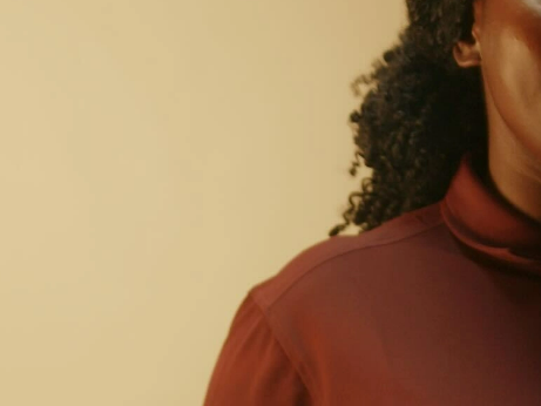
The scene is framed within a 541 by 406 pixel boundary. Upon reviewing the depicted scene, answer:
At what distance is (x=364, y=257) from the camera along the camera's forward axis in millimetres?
1111

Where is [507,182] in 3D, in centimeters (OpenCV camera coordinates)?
(20, -2, 111)

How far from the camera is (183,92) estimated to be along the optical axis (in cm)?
154

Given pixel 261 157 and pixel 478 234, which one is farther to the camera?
pixel 261 157

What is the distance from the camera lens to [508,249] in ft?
3.56

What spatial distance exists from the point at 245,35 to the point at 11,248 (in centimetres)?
38

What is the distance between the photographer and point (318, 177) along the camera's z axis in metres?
1.57

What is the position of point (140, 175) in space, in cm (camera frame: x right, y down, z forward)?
(-16, -3, 153)

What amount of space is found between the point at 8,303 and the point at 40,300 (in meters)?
0.04

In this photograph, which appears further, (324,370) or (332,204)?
(332,204)

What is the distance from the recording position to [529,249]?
3.55 feet

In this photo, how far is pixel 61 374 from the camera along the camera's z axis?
1.52 metres

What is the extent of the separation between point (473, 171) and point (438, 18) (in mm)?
140

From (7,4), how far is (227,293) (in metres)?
0.44

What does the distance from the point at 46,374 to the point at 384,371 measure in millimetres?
610

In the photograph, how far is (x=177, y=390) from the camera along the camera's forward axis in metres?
1.55

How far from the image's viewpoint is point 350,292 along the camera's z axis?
1.08 m

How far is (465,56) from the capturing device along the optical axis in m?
1.12

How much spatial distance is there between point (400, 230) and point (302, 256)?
9 centimetres

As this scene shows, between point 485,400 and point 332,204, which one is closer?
point 485,400

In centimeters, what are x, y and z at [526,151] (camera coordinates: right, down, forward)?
(21, -4, 108)
